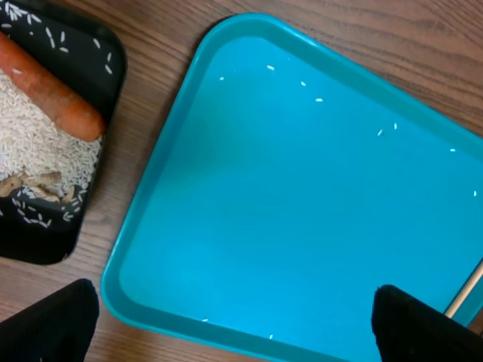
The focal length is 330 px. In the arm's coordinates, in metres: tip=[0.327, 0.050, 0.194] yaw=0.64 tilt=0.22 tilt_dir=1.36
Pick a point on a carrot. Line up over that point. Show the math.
Carrot: at (72, 115)
Spot straight below the gripper: (197, 150)
Gap right in the picture ~ -0.089 m
Gap up in the picture ~ 0.035 m
Picture right, in the arm's axes = (cos(yaw), sin(yaw)) = (cos(0.64), sin(0.64)) = (0.802, 0.597)
Picture up, in the arm's axes = (-sin(yaw), cos(yaw)) = (-0.597, 0.802)
Move = gap right * picture right + gap up * picture up = -0.089 * (0.802, 0.597) + 0.035 * (-0.597, 0.802) = (-0.092, -0.025) m
Target = tip + move = (0.327, 0.050) + (-0.092, -0.025) = (0.235, 0.025) m
Distance to move = sqrt((-0.092)**2 + (-0.025)**2) = 0.095 m
Lined up before moving (within 0.02 m)? 0.095 >= 0.02, so no
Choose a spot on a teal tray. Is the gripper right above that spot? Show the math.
Teal tray: at (321, 194)
Spot straight below the gripper: (197, 150)
Gap right in the picture ~ 0.118 m
Gap up in the picture ~ -0.047 m
Picture right, in the arm's axes = (cos(yaw), sin(yaw)) = (cos(0.64), sin(0.64)) = (0.802, 0.597)
Picture up, in the arm's axes = (-sin(yaw), cos(yaw)) = (-0.597, 0.802)
Move = gap right * picture right + gap up * picture up = 0.118 * (0.802, 0.597) + (-0.047) * (-0.597, 0.802) = (0.123, 0.033) m
Target = tip + move = (0.327, 0.050) + (0.123, 0.033) = (0.450, 0.083) m
Distance to move = sqrt(0.123**2 + 0.033**2) = 0.127 m
Lined up (within 0.02 m)? 0.127 >= 0.02, so no
